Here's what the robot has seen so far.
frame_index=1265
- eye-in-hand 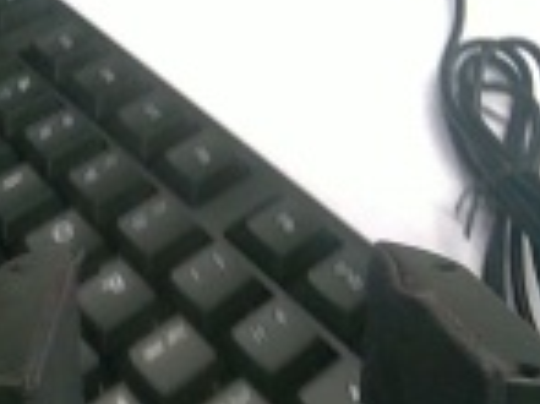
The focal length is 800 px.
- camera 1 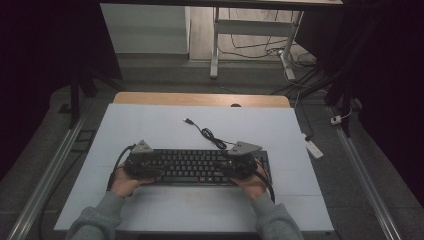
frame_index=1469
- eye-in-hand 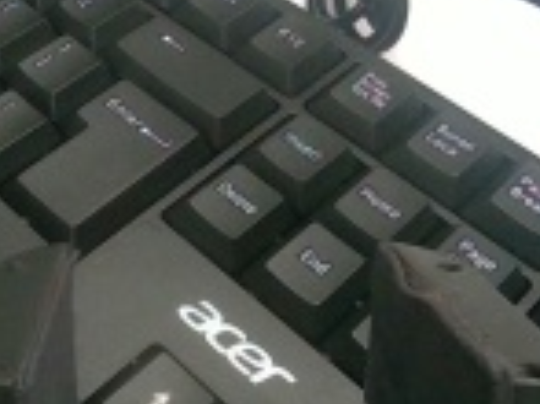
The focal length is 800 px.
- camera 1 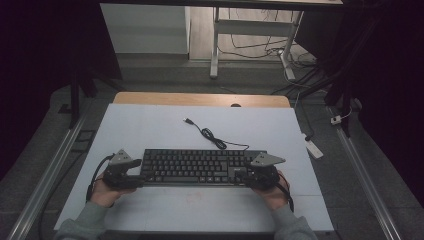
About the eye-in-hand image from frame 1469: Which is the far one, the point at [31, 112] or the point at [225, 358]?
the point at [31, 112]
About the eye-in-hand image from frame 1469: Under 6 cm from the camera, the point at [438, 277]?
no
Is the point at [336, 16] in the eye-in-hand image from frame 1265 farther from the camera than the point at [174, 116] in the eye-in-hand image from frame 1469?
yes
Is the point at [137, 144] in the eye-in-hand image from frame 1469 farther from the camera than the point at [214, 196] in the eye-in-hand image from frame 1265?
no
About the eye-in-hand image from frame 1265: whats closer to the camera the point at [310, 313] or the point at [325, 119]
the point at [310, 313]
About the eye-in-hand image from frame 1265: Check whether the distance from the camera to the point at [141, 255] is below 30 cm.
yes
